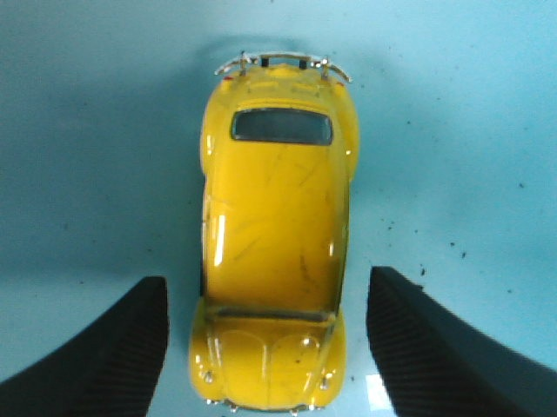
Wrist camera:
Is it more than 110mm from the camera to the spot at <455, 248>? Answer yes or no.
Yes.
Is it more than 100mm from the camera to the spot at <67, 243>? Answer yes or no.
Yes.
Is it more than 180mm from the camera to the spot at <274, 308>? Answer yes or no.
No.
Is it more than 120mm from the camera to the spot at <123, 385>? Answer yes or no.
No.
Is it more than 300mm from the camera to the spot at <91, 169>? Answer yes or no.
No.
